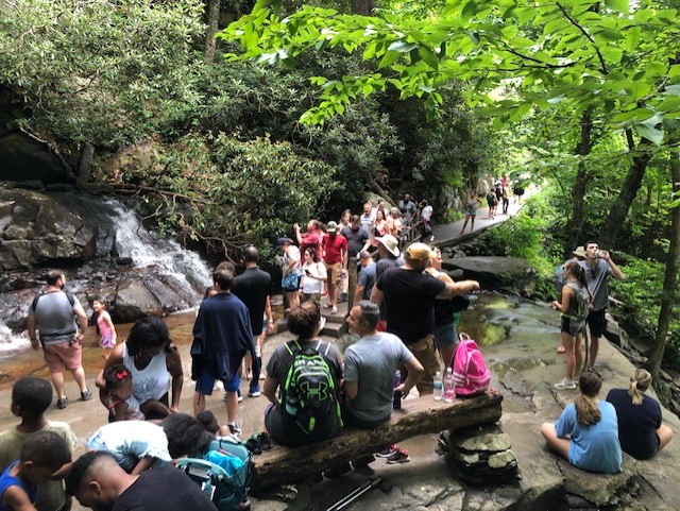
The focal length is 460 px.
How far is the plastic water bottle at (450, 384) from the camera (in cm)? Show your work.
Edges: (448, 368), (450, 402)
Physical size across the line of sight ≈ 35.1 cm
Size in the image = sqrt((450 - 448)^2 + (402 - 368)^2) = 34 px
Distance from the camera = focal length * physical size / size in the image = 460 * 35.1 / 34 = 474.9 cm
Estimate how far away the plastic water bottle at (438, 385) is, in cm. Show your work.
Edges: (438, 371), (438, 400)
Physical size across the line of sight ≈ 29.5 cm
Size in the image = 400 - 371 = 29 px
Distance from the camera = focal length * physical size / size in the image = 460 * 29.5 / 29 = 467.9 cm
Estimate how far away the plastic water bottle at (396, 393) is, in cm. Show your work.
Edges: (399, 369), (397, 409)
Physical size across the line of sight ≈ 38.5 cm
Size in the image = sqrt((399 - 397)^2 + (409 - 369)^2) = 40 px
Distance from the camera = focal length * physical size / size in the image = 460 * 38.5 / 40 = 442.8 cm
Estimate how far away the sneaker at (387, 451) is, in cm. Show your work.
Edges: (375, 457), (397, 446)
Physical size across the line of sight ≈ 24.8 cm
Size in the image = sqrt((397 - 375)^2 + (457 - 446)^2) = 25 px
Distance from the camera = focal length * physical size / size in the image = 460 * 24.8 / 25 = 456.3 cm
